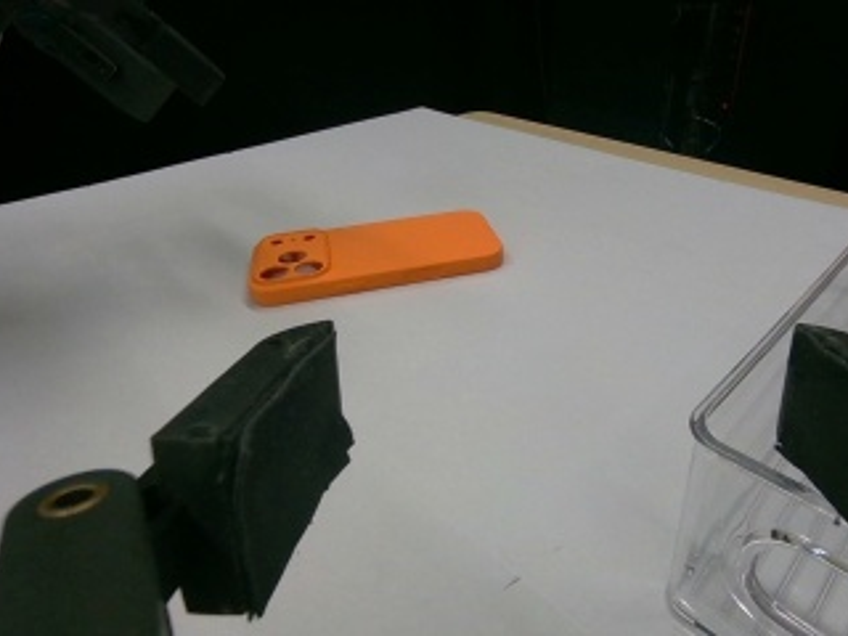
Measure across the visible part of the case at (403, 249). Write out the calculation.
Actual span: about 14.9 cm
Opposite edges: (250, 273), (496, 235)
Span in the image = sqrt((496 - 250)^2 + (273 - 235)^2) = 249 px
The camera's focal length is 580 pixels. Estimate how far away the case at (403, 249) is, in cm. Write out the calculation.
Depth = focal length * actual span / span in the image = 580 * 14.9 / 249 = 34.7 cm
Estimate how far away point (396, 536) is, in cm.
19.8
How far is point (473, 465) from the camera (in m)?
0.224
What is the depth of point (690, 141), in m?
1.935
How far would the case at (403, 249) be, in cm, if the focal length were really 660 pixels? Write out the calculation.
Depth = focal length * actual span / span in the image = 660 * 14.9 / 249 = 39.5 cm
